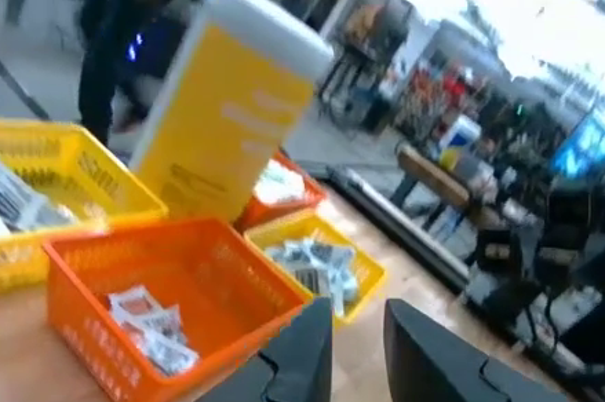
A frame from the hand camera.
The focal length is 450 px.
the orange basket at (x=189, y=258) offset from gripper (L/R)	12 cm left
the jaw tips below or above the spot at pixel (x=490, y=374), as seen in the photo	above
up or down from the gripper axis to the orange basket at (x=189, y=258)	down
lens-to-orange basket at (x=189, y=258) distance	37 cm
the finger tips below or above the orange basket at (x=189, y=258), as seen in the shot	below
